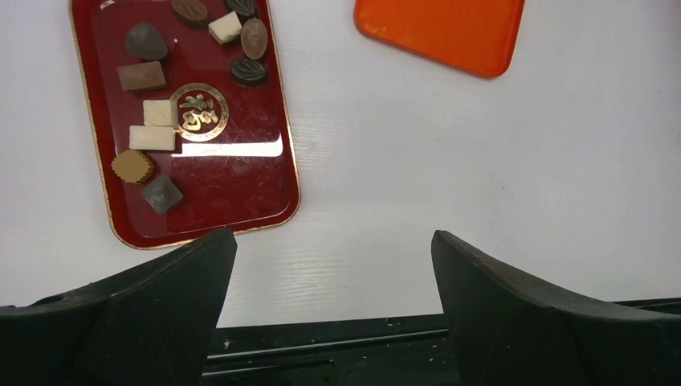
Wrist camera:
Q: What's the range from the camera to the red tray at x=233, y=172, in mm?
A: 336
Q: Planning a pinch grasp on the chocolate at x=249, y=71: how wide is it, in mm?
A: 33
